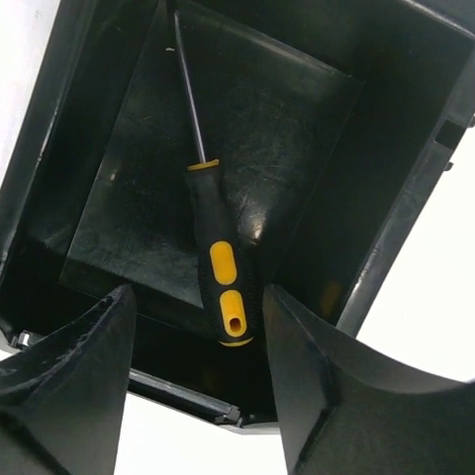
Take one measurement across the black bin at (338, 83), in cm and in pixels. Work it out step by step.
Actual size ≈ 12.6 cm
Edge pixels: (31, 100), (407, 234)
Size in the image = √((407 - 31)² + (234 - 100)²) = 399 px
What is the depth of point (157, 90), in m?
0.203
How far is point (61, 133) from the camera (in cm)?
14.2
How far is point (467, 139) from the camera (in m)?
0.208
